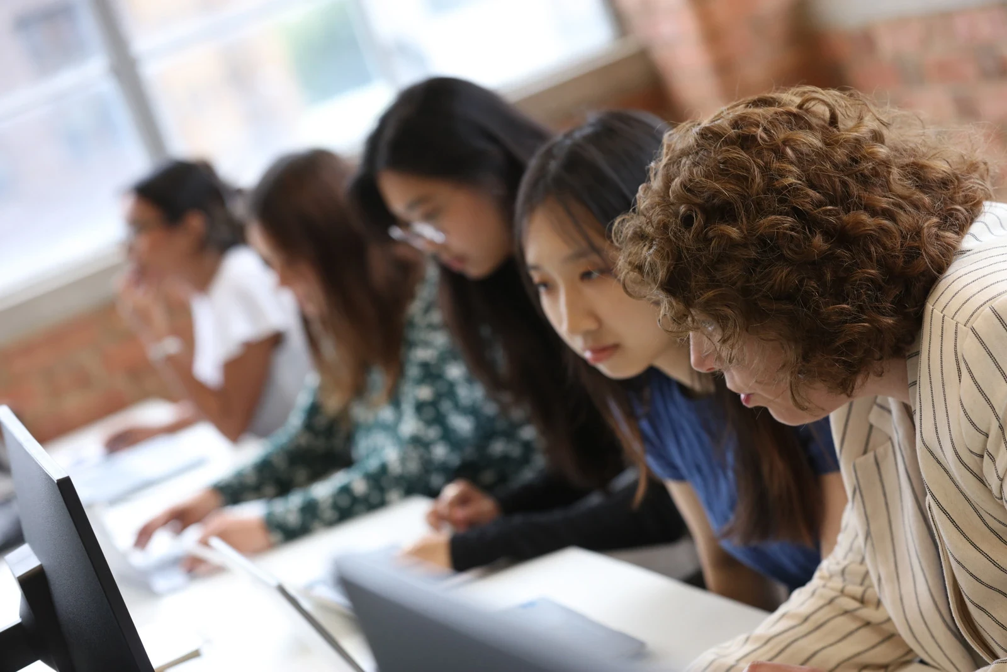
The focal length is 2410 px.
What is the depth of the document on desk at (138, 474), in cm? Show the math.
Endpoints: (78, 493), (195, 446)
Real size ≈ 15.4 cm
Size in pixels = √((195 - 78)² + (493 - 446)²) = 126 px
Distance = focal length · real size / size in pixels = 2410 · 15.4 / 126 = 294.6 cm
